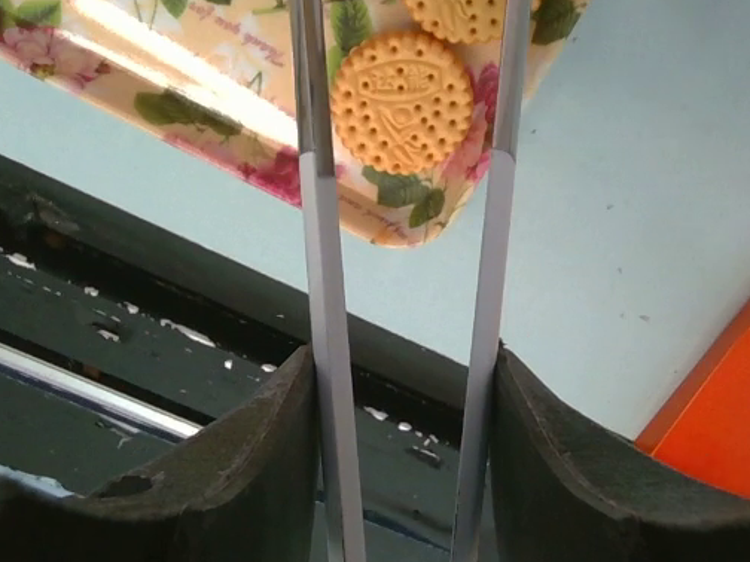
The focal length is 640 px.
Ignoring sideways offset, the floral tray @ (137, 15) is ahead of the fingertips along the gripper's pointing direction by 12.6 cm.
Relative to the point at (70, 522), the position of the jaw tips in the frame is higher.
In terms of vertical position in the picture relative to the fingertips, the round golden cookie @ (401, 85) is further up.
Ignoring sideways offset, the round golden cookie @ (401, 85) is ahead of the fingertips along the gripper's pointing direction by 10.5 cm.
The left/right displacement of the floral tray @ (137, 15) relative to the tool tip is 9.1 cm left.
